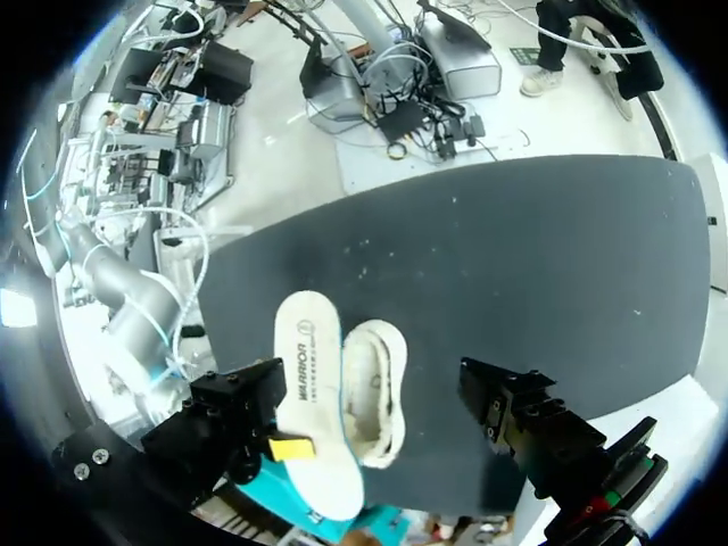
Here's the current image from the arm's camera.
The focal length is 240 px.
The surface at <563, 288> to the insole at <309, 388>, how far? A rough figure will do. 29 cm
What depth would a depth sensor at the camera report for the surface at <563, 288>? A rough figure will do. 22 cm
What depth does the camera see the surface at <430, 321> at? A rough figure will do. 30 cm
